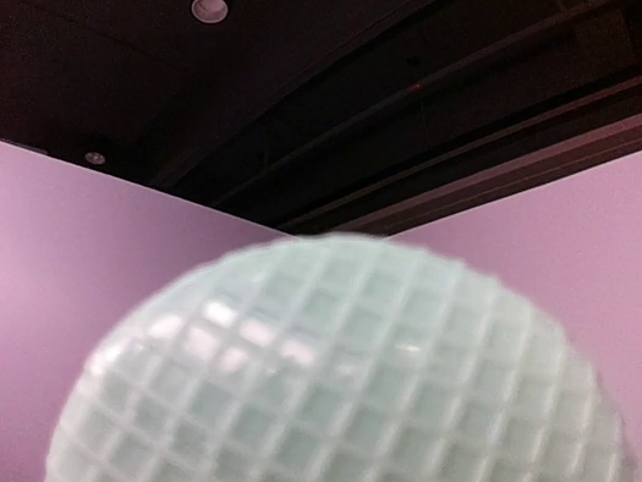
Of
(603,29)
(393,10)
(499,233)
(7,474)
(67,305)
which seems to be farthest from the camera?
(393,10)

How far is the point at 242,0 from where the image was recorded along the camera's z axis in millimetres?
1851

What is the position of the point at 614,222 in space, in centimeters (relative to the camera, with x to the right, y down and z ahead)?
(49.8, -3.4, 59.2)

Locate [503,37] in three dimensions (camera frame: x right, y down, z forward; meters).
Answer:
(0.757, -0.855, 1.499)

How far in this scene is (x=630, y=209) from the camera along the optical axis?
1.885 ft

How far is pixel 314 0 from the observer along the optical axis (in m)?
1.852

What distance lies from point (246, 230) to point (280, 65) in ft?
5.185

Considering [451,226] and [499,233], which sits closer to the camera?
[499,233]

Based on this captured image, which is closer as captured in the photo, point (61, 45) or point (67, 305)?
point (67, 305)

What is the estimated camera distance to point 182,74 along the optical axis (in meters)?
2.171

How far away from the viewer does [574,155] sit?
711 mm

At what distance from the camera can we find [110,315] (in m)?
0.612

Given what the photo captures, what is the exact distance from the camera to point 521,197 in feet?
2.405

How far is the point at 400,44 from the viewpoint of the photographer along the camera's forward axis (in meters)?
1.907

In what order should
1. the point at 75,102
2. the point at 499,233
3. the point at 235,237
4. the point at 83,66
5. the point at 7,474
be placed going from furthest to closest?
the point at 75,102, the point at 83,66, the point at 235,237, the point at 499,233, the point at 7,474

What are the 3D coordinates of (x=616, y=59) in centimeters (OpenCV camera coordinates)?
(108.5, -67.6, 117.7)

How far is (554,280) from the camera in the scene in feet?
2.141

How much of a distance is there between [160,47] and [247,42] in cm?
48.2

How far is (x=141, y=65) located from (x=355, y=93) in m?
1.207

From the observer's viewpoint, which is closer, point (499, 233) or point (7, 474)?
point (7, 474)

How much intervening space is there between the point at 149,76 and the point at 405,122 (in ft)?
4.753

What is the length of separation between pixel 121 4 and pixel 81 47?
34.9 centimetres

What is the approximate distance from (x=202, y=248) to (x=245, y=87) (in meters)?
1.725
